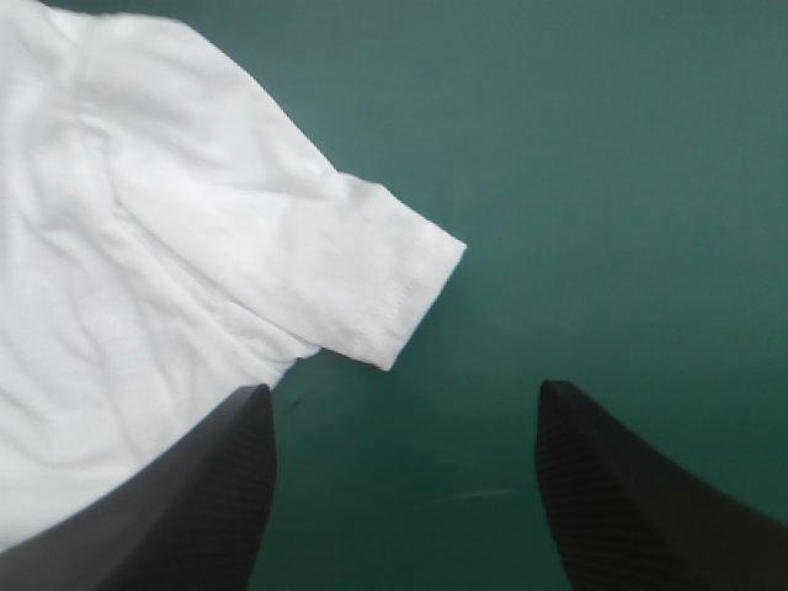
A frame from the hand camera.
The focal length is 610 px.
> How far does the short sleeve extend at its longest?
17.2 cm
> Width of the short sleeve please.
7.3 cm
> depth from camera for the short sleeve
25.2 cm
